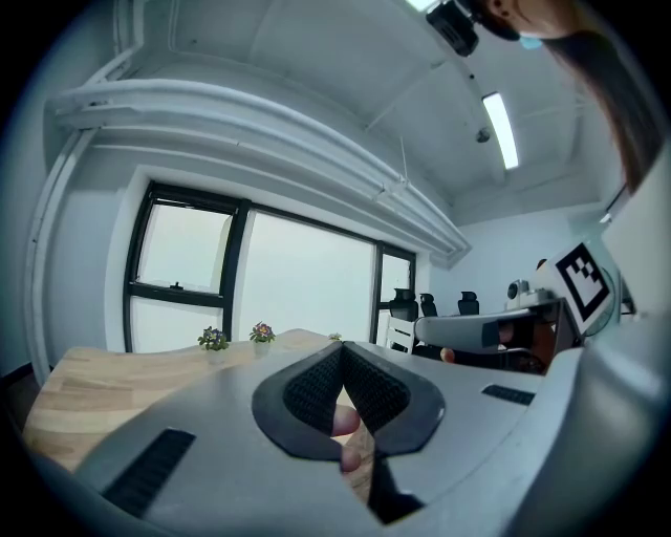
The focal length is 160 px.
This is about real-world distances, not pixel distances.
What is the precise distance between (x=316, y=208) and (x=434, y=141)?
6.879ft

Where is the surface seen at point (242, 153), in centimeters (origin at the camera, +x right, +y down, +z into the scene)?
(-74.2, -87.0, 95.7)

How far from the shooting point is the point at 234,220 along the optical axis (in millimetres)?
1191

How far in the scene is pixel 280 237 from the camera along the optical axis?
148.6cm

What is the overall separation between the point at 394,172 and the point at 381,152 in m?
1.01

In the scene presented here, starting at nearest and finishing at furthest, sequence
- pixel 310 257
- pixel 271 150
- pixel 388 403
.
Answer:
pixel 388 403 → pixel 271 150 → pixel 310 257

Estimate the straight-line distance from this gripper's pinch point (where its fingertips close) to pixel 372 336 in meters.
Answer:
2.11

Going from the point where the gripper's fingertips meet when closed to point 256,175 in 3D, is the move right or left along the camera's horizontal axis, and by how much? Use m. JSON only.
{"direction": "left", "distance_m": 0.655}

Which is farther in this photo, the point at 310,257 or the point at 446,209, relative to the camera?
the point at 446,209

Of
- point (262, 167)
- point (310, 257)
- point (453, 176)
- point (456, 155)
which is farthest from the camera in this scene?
point (453, 176)

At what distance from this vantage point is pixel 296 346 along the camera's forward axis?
855 millimetres

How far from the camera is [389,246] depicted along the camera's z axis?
2.23m

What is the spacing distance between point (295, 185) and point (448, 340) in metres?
1.43

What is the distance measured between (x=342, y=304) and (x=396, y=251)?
3.918 feet

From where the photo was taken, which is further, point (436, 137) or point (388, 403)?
point (436, 137)

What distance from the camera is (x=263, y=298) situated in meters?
1.37

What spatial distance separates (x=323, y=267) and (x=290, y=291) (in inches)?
17.08

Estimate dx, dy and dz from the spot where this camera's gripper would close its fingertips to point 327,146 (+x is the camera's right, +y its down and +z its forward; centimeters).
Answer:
(-8.3, -86.0, 80.2)

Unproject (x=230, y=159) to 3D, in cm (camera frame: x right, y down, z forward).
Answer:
(-83.0, -81.2, 93.1)

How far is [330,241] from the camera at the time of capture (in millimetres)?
1793

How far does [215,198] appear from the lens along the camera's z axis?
1105 millimetres

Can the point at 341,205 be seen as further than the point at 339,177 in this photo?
Yes

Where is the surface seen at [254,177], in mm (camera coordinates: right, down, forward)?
(-659, -689, 1053)

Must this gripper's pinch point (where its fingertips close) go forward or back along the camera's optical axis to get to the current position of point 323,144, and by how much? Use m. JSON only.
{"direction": "forward", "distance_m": 0.790}

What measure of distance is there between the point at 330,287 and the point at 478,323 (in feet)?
5.57

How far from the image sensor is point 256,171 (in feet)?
3.45

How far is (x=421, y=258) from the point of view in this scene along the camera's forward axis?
248.7cm
